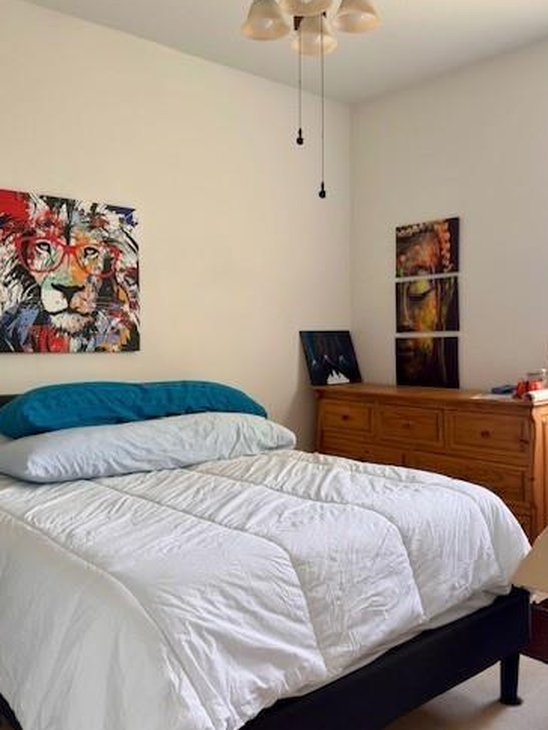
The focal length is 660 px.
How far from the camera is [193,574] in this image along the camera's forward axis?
146 cm

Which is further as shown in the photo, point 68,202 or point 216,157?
point 216,157

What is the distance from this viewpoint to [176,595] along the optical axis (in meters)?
1.39

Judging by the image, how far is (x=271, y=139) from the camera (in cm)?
413

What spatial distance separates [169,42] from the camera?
3.57 meters

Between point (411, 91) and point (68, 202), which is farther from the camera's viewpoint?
point (411, 91)

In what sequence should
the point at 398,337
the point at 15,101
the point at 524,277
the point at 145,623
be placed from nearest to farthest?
the point at 145,623
the point at 15,101
the point at 524,277
the point at 398,337

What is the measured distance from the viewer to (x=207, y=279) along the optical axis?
3848 millimetres

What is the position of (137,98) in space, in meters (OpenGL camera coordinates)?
(-0.73, 1.42, -3.52)

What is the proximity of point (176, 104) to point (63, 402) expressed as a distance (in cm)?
192

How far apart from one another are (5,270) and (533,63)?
2962 millimetres

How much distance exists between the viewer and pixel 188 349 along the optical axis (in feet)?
12.4

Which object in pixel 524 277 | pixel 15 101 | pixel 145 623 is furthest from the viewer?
pixel 524 277

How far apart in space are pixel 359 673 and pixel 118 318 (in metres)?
2.26

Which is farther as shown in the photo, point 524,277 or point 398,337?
point 398,337

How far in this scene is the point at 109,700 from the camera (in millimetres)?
1291

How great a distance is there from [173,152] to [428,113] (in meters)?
1.64

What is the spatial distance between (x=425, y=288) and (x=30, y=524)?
3.01m

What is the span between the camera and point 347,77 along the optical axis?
4066 mm

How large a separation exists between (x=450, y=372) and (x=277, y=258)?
129cm

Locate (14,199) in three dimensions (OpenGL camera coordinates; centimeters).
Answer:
(-120, 77, -308)

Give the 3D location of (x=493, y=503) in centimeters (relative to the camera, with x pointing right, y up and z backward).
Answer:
(71, -45, -217)

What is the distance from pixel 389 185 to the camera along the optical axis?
4385mm
